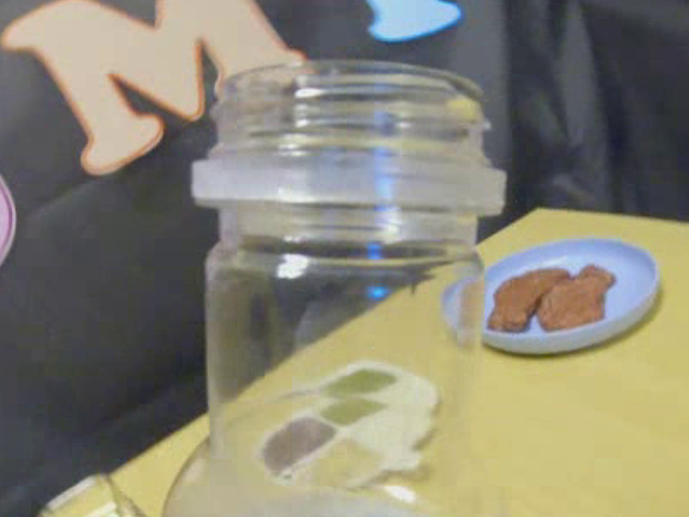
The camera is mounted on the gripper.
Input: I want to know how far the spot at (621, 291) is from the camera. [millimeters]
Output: approximately 497 mm
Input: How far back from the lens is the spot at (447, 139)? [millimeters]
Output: approximately 77 mm
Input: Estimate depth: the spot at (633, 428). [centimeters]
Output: approximately 33.1 cm
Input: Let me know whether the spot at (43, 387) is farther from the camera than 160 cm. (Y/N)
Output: N
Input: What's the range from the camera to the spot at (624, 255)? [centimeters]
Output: approximately 54.6 cm
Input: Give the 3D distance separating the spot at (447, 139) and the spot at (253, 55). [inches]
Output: approximately 29.3 in
